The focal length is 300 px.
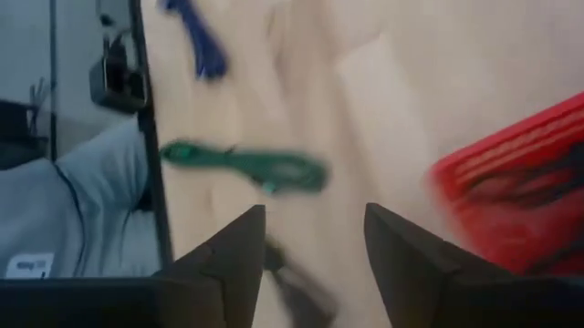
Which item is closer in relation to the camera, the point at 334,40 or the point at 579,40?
the point at 579,40

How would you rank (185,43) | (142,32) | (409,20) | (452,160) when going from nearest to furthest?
(452,160) < (409,20) < (185,43) < (142,32)

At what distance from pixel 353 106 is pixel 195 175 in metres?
0.162

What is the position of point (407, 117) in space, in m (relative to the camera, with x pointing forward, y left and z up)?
(0.206, -0.082, 0.033)

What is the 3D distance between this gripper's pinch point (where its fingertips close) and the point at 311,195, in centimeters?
12.1

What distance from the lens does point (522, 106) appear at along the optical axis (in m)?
0.177

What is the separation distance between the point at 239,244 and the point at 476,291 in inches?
1.95

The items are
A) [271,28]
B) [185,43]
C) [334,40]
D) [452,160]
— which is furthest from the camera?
[185,43]

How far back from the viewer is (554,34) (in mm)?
176

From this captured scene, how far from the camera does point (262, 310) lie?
0.772ft

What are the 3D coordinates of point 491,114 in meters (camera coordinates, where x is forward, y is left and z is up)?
(0.184, -0.126, 0.032)

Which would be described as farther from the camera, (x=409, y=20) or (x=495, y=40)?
(x=409, y=20)

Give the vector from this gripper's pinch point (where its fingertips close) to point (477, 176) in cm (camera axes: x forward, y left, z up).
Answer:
(3.5, -8.2, 1.3)

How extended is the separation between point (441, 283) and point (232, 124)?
0.778ft

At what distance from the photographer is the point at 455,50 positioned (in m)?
0.198

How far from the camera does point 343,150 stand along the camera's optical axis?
22.3 cm

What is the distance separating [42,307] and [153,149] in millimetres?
303

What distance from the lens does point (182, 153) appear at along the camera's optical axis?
0.286 meters

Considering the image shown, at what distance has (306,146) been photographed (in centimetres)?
23.7

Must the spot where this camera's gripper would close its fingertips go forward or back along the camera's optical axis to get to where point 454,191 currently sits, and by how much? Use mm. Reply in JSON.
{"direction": "forward", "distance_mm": 35}

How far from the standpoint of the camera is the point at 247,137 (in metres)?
0.264

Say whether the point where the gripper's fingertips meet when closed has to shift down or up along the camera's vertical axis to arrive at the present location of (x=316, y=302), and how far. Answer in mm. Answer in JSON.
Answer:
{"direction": "down", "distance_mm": 80}

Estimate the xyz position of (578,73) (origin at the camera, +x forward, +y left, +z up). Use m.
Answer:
(0.168, -0.165, 0.053)

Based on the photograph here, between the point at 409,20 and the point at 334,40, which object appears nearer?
the point at 409,20

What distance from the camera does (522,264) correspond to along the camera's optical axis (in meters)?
0.150

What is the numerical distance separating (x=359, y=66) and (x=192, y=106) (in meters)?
0.171

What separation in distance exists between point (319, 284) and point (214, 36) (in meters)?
0.254
